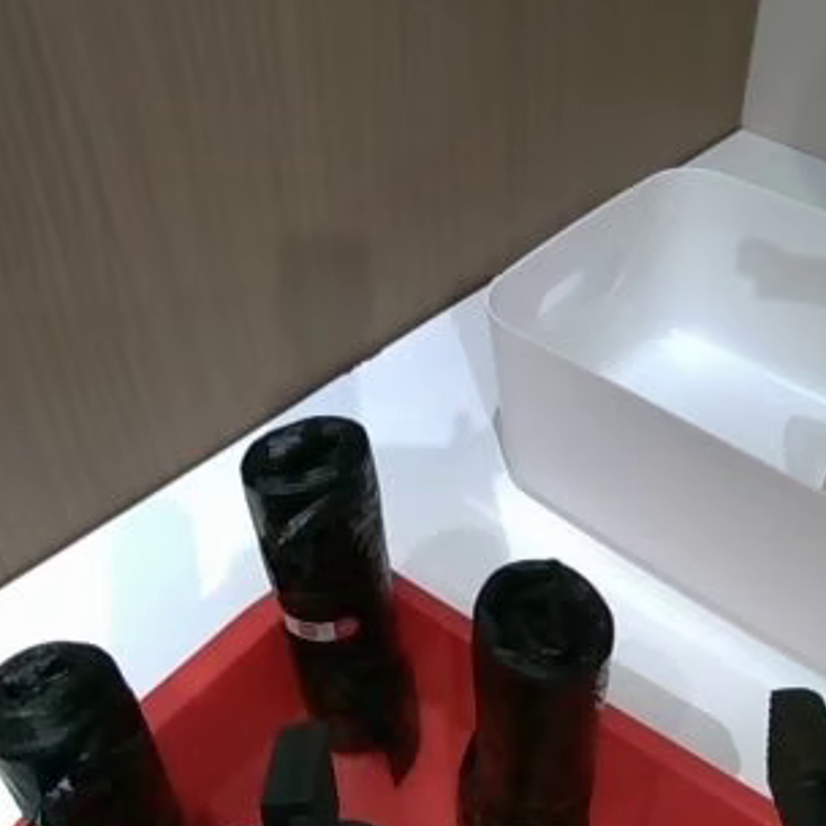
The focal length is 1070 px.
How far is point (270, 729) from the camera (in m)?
0.461
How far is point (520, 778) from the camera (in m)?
0.349
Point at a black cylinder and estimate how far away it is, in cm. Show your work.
Position in the image: (536, 715)
Edge pixels: (474, 728), (595, 739)
Size in pixels = √((595 - 474)² + (739 - 728)²) = 121 px
Actual size ≈ 3.9 cm
Distance = focal length · actual size / size in pixels = 1070 · 3.9 / 121 = 34.5 cm
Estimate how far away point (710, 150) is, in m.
0.876
